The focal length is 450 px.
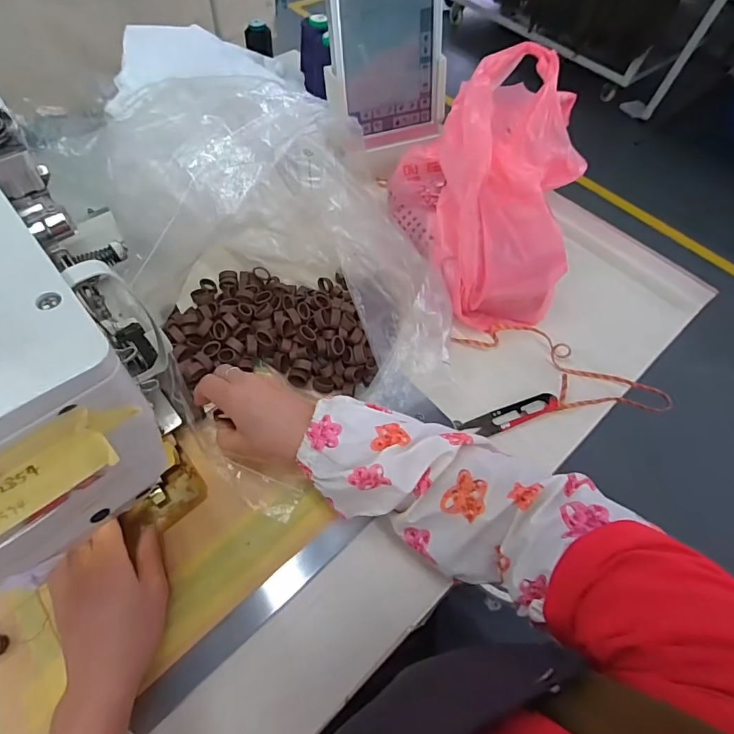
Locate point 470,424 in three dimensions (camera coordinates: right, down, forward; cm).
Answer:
(10.2, 5.6, 46.1)

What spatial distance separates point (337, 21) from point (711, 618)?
2.013 ft

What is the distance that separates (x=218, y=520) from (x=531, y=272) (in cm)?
38.3

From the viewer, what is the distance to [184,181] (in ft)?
1.245

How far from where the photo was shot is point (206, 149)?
1.230 feet

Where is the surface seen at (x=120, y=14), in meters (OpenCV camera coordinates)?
(-0.431, -0.618, 0.717)

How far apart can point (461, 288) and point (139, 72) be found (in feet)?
1.641

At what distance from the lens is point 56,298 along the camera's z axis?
18.2 cm

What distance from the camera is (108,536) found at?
32.4 centimetres

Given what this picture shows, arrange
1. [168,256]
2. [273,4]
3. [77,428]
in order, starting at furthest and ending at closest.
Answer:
[273,4] → [168,256] → [77,428]

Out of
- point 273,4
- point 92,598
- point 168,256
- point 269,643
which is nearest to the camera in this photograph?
point 92,598

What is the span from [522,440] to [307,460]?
8.87 inches

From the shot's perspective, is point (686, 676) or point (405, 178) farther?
point (405, 178)

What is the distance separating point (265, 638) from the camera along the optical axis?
354 millimetres

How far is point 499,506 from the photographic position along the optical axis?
0.330 m

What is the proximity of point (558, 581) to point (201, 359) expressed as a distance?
34.3 centimetres

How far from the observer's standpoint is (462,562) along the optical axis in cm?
34.4

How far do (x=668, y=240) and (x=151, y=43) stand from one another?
208.9cm

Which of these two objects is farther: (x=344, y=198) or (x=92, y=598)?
(x=344, y=198)

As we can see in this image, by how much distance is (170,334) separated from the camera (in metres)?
0.438

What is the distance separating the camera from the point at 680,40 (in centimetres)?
204.0

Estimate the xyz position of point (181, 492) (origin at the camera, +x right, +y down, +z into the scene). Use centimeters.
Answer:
(-16.5, 11.0, 39.3)

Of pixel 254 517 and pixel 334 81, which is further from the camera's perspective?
pixel 334 81
